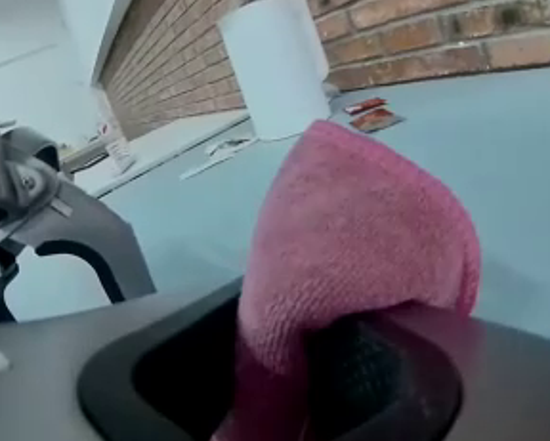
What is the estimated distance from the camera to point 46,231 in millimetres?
121

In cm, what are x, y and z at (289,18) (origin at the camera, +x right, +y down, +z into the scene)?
(2.2, -29.9, 35.9)

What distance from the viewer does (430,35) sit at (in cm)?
37.2

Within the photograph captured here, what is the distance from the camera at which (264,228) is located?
104mm

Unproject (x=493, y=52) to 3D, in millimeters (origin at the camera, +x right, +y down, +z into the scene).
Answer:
(335, -230, 319)

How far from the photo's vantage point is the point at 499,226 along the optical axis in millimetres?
152

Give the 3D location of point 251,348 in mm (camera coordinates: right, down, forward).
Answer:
(-7, 40, 92)

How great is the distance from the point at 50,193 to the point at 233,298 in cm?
10.2

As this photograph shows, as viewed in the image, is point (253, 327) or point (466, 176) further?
point (466, 176)

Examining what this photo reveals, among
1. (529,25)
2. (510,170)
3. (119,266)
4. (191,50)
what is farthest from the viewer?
(191,50)

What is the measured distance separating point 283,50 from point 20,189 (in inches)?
15.11

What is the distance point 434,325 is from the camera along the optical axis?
0.229ft

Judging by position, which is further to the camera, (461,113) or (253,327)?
(461,113)

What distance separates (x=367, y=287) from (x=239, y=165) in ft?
1.16

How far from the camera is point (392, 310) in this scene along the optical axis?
83mm

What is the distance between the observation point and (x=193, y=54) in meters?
0.96

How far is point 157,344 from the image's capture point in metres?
0.07

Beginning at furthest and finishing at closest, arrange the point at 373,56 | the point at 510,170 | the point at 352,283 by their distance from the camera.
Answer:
1. the point at 373,56
2. the point at 510,170
3. the point at 352,283

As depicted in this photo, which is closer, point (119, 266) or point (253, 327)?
point (253, 327)

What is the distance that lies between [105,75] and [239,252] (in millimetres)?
3310

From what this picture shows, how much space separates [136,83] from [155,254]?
6.483 feet

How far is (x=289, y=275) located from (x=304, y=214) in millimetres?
22

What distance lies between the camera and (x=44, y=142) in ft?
0.42
